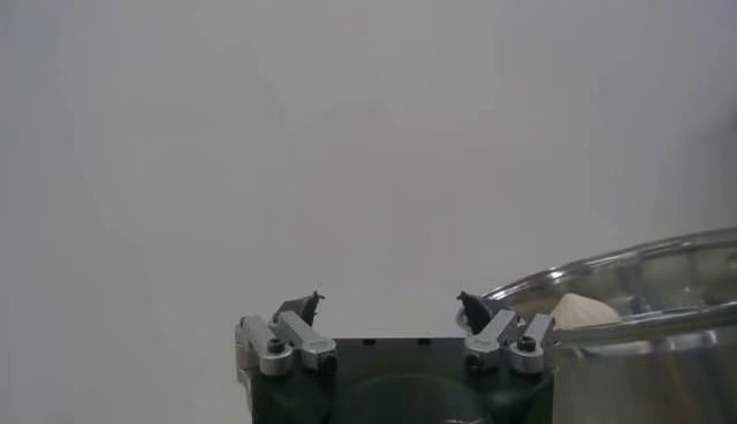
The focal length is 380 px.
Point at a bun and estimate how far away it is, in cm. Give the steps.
Location: (583, 311)
Edges: (551, 313), (607, 305)
Size in the image = √((607 - 551)² + (313 - 305)²) = 57 px
Physical size ≈ 5.4 cm
Distance = focal length · physical size / size in the image = 380 · 5.4 / 57 = 36.0 cm
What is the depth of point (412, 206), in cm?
65.6
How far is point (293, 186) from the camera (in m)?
0.623
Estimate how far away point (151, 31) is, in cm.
61.2
